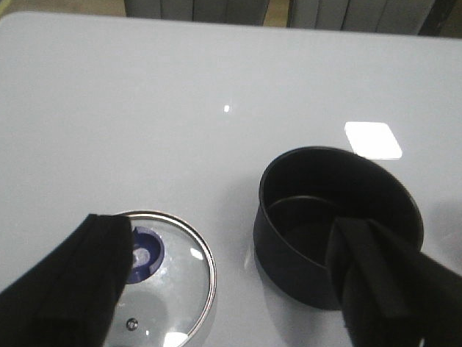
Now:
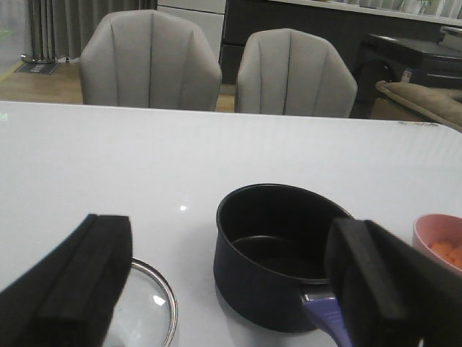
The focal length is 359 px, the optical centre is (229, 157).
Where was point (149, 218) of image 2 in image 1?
[191, 169]
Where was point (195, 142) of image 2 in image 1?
[241, 73]
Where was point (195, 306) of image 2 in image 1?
[233, 271]
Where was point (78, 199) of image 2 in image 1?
[121, 144]
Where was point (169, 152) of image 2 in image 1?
[212, 86]
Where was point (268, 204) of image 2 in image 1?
[316, 168]
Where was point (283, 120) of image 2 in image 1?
[342, 41]
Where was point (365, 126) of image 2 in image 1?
[440, 50]
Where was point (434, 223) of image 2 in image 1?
out of view
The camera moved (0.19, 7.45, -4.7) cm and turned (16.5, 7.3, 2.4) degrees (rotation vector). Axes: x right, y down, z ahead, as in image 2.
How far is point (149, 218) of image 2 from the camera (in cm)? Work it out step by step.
Match in image 1: (191, 169)
Lens distortion: small
Without the rotation = (191, 169) rotated by (-16.5, -7.3, -2.4) degrees = (143, 281)
Disparity in y = 281 - 218 = 63 px
Pixels from centre = 281 - 157 = 124 px
Depth = (focal length * move down - pixels from centre * move ahead) / disparity = (359 * 7.45 - 124 * (-4.7)) / 63 = (2674.55 - (-582.8)) / 63 = 3257.35 / 63 = 51.7 cm
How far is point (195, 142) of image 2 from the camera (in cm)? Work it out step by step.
Match in image 1: (241, 73)
Lens distortion: small
Without the rotation = (241, 73) rotated by (-16.5, -7.3, -2.4) degrees = (194, 178)
Disparity in y = 178 - 142 = 36 px
Pixels from centre = 178 - 157 = 21 px
Depth = (focal length * move down - pixels from centre * move ahead) / disparity = (359 * 7.45 - 21 * (-4.7)) / 36 = (2674.55 - (-98.7)) / 36 = 2773.25 / 36 = 77.0 cm
